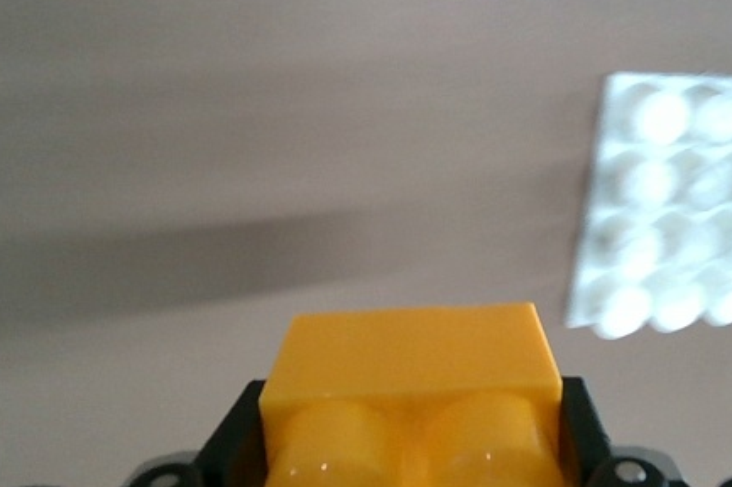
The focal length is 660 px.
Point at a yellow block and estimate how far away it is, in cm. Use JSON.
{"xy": [413, 379], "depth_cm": 13.8}
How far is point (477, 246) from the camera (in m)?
0.299
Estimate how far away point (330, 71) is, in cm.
25.3
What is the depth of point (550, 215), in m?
0.307
